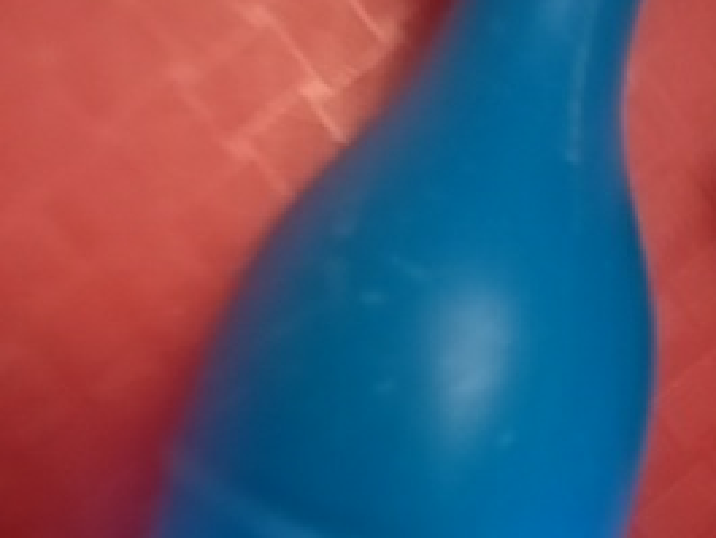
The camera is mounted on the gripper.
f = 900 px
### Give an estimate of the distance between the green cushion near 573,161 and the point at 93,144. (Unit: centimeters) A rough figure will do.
Can't see any green cushion

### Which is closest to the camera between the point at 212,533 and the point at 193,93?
The point at 212,533

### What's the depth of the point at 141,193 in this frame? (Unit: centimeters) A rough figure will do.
8 centimetres

